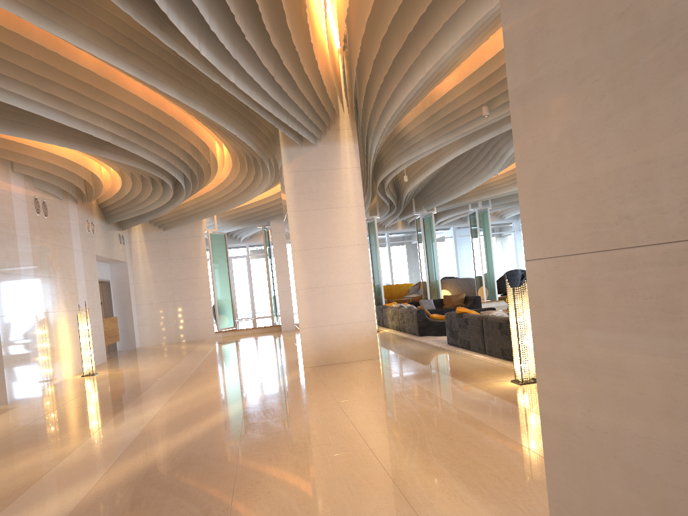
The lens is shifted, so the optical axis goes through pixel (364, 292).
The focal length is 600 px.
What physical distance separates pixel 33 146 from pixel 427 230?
1352 cm

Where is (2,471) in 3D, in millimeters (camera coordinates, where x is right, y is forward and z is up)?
(-2973, 4890, -1474)

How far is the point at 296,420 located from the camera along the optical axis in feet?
18.8

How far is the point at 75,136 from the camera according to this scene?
27.1ft

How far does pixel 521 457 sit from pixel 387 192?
41.3ft

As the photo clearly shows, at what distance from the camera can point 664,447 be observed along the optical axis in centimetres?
88

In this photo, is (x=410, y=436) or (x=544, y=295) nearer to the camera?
(x=544, y=295)

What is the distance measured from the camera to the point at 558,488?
4.01ft

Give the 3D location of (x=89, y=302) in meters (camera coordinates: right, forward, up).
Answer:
(-6.22, 13.46, -0.22)

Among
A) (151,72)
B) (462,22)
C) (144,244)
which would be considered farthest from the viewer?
(144,244)

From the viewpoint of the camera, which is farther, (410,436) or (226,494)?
(410,436)

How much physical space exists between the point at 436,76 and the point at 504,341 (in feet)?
11.7

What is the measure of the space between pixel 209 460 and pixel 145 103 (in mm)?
5500

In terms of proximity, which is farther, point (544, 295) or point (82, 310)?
point (82, 310)

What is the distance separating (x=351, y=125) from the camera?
9651mm

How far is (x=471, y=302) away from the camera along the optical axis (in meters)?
16.5

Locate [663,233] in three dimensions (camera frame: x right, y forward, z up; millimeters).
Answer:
(416, 830, 82)

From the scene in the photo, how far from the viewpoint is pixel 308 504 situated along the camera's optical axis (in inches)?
135

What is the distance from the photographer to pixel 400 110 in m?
8.30

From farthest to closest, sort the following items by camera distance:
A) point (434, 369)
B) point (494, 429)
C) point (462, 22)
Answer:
1. point (434, 369)
2. point (462, 22)
3. point (494, 429)

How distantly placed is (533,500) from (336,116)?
7.67 m

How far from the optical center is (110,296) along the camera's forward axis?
17.5 metres

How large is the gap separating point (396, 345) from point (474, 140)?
4.05 metres
